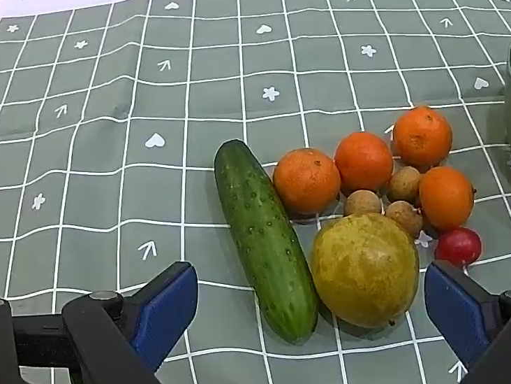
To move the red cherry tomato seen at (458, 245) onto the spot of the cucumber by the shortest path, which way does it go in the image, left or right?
Left.
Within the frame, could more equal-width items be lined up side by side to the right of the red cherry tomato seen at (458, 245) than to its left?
No.
